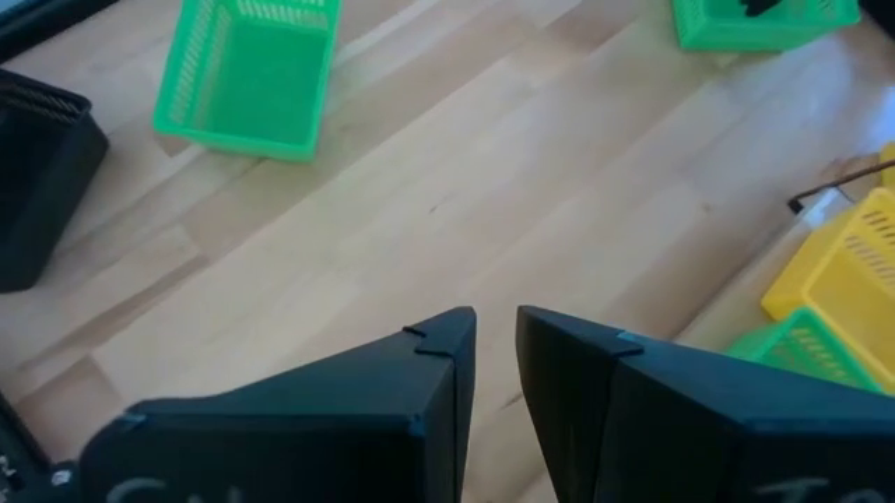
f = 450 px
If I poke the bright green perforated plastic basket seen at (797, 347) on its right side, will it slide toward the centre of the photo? Yes.
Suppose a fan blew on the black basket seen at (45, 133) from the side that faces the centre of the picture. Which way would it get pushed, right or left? Left.
